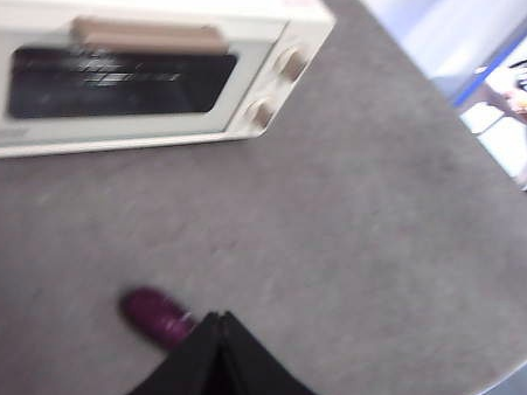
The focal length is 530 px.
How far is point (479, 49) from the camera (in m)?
1.712
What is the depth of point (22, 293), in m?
0.467
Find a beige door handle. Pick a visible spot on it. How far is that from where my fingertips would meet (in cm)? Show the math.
Where the fingertips would meet: pixel (223, 350), depth: about 12.3 cm
Beige door handle: pixel (95, 34), depth: about 40.7 cm
Ahead = object depth - fingertip depth = 40.7 - 12.3 = 28.4 cm
Right of the fingertips: about -9.6 cm
Down from the fingertips: about -17.4 cm
Total distance = sqrt(ahead^2 + right^2 + down^2) = sqrt(28.4^2 + (-9.6)^2 + (-17.4)^2) = 34.7 cm
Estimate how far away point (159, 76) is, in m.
0.512
